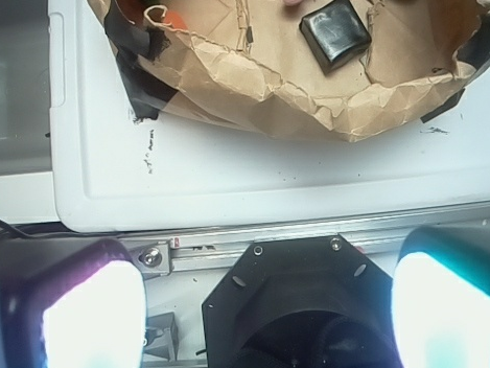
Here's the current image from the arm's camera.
How wide does the box located at (336, 30) measure?
Options: 2.7cm | 4.6cm
=> 4.6cm
The box located at (336, 30) is how far from the camera?
Options: 27.6cm | 92.8cm | 50.6cm
=> 27.6cm
